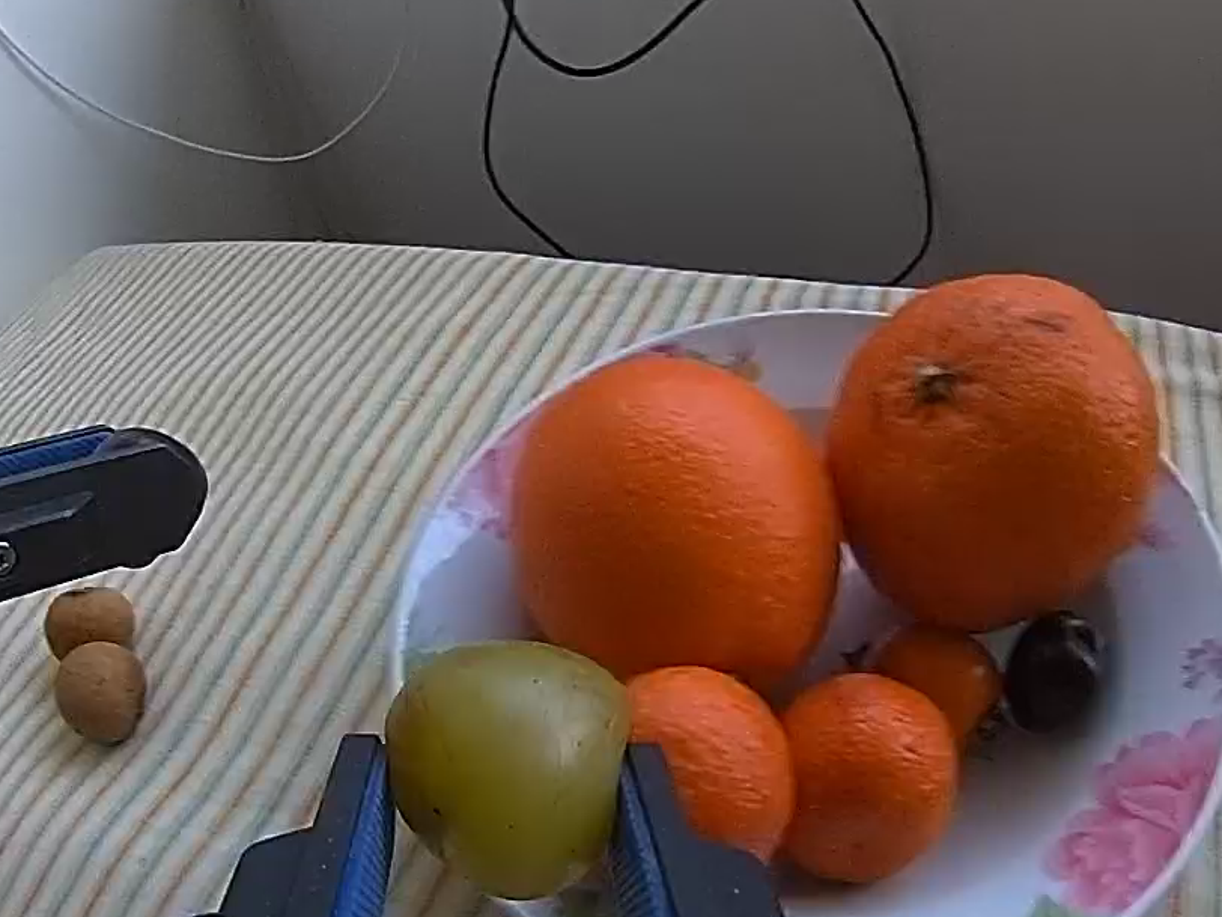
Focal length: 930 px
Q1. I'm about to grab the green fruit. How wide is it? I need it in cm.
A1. 3 cm.

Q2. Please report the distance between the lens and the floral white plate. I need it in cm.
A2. 13 cm.

